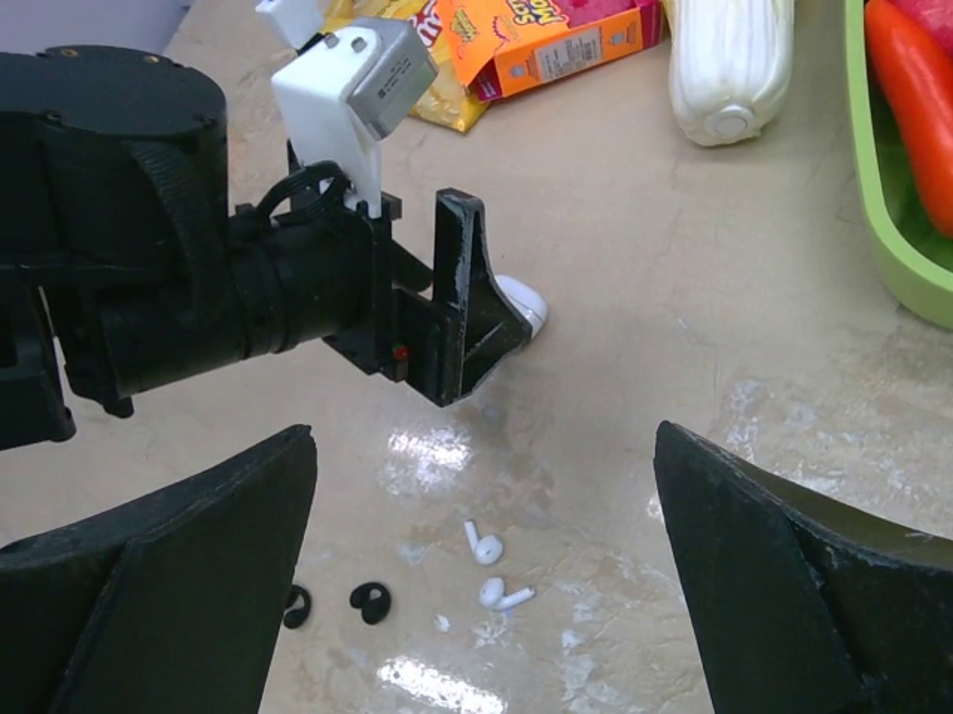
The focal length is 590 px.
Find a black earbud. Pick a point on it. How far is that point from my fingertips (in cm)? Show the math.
Where the fingertips would meet: at (482, 436), depth ≈ 14.9 cm
Black earbud: at (368, 598), depth ≈ 36.9 cm
Forward = object depth - fingertip depth = 36.9 - 14.9 = 22.0 cm
Right of the fingertips ≈ -7.4 cm
Down from the fingertips ≈ 12.9 cm
Total distance = √(forward² + right² + down²) = √(22.0² + (-7.4)² + 12.9²) = 26.6 cm
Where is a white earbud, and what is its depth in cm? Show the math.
Pixel: (492, 594)
Opposite edges: (481, 588), (522, 602)
Span in the image = √((522 - 481)² + (602 - 588)²) = 43 px
Physical span ≈ 2.5 cm
Distance = focal length · physical span / span in the image = 590 · 2.5 / 43 = 34.3 cm
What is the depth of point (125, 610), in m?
0.071
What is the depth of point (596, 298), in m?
0.399
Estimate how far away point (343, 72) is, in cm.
22.3
